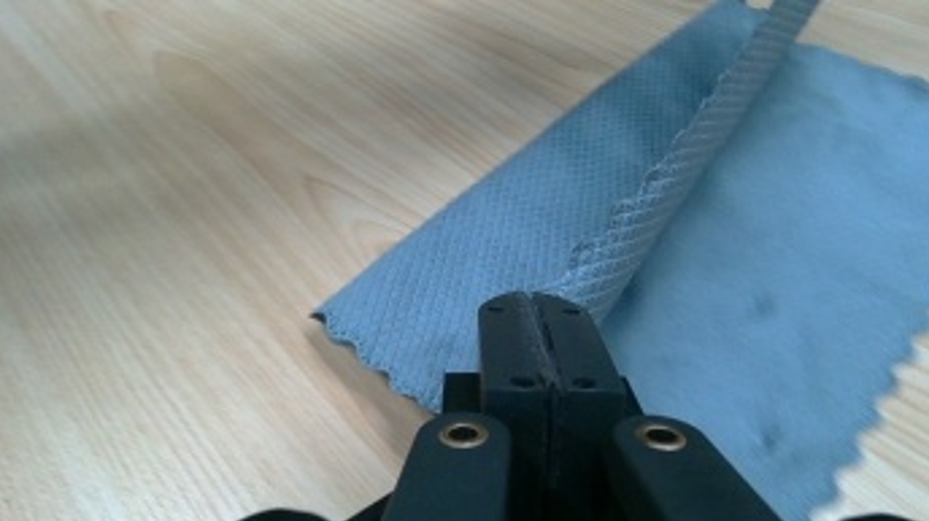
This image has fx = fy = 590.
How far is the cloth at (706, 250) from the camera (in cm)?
18.6
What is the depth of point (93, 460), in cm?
14.9
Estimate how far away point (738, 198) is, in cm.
20.4
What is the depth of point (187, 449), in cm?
15.0
